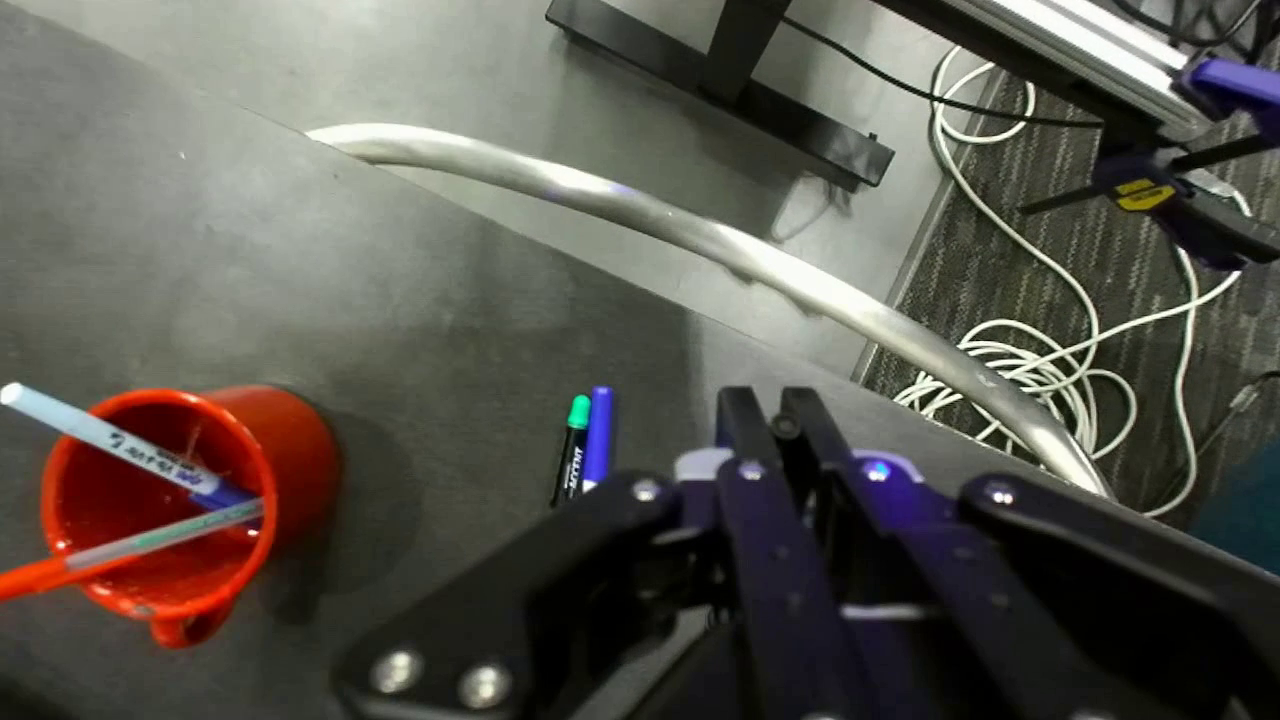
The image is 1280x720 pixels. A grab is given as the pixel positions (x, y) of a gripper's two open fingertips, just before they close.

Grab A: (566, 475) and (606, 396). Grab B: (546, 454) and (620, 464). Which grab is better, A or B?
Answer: B

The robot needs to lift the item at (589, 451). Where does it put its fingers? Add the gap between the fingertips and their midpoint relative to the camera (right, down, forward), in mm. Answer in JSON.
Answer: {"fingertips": [[541, 432], [630, 440]], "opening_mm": 44, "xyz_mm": [-27, 38, 365]}

